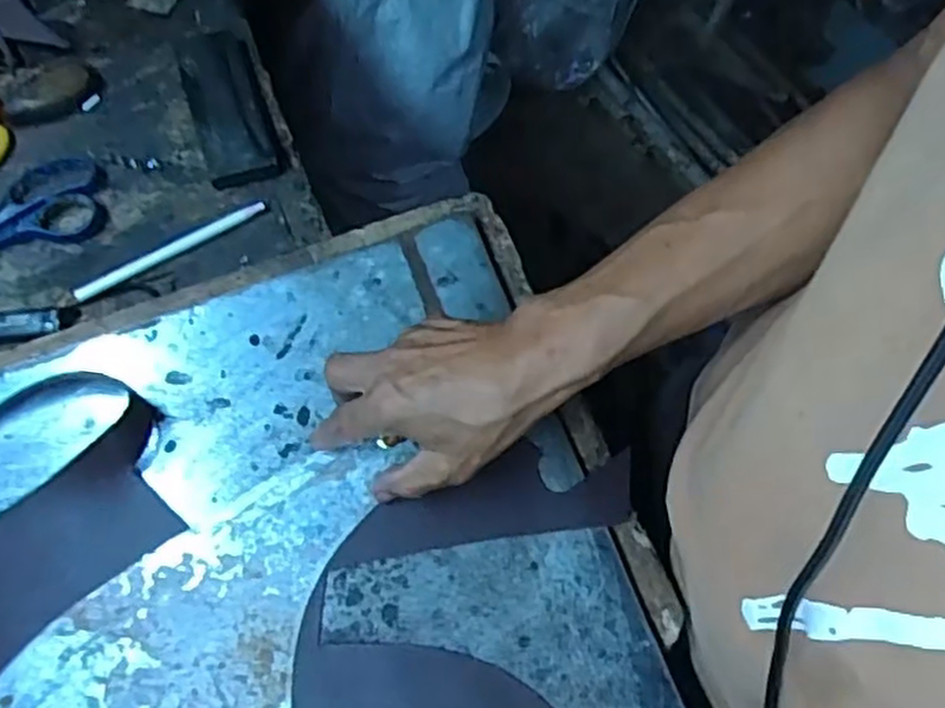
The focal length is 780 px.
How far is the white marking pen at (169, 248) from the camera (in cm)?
55.8
